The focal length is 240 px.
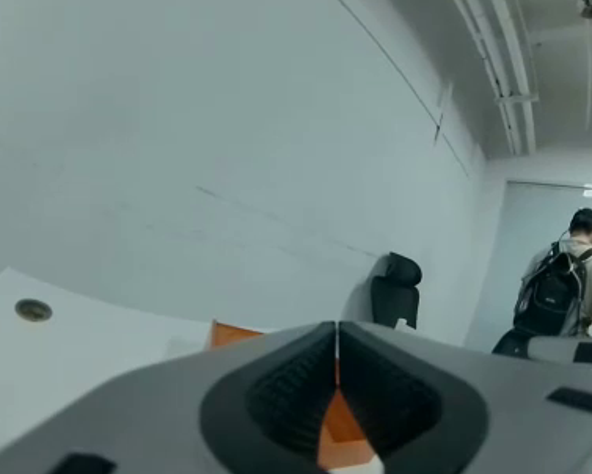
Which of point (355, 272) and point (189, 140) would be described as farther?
point (355, 272)

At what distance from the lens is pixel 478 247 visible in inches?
81.20

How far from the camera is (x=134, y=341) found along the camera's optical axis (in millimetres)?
402

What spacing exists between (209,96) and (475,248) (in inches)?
104.47

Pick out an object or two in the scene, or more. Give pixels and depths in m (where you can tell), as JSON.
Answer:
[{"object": "backpack", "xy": [567, 286]}, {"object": "orange box", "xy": [343, 422], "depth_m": 0.345}]

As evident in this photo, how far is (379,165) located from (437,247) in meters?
1.002

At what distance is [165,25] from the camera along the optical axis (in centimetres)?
54.4

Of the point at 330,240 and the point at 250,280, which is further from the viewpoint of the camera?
the point at 330,240

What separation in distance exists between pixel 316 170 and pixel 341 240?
0.361m

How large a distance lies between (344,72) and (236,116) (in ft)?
1.874

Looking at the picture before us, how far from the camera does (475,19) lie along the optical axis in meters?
0.862

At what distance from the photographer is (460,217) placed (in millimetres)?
1879

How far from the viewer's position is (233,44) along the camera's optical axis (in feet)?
2.179

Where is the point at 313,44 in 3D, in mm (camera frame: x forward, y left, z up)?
(805, -44, 802)

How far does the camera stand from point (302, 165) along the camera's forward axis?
915mm

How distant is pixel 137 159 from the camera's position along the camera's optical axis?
627 mm

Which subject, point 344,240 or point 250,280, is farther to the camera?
point 344,240

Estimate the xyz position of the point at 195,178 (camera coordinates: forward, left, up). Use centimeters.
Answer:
(72.7, 32.2, 18.0)
